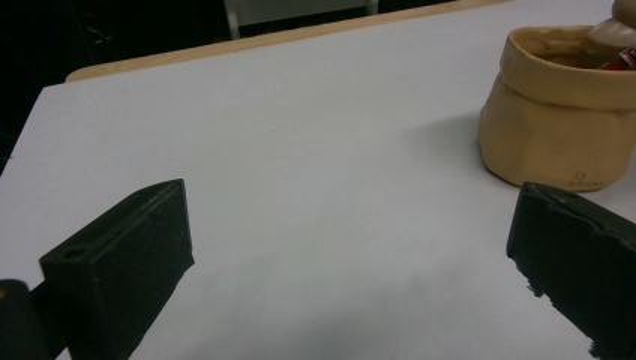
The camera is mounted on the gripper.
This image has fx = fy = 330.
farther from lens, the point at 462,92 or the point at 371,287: The point at 462,92.
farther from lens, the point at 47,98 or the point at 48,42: The point at 48,42.
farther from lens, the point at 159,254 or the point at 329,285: The point at 329,285.
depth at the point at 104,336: 6.0 centimetres.
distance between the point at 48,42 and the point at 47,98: 101.1 centimetres.
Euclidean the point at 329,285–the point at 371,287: 2.1 centimetres.
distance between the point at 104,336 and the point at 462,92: 31.1 centimetres.
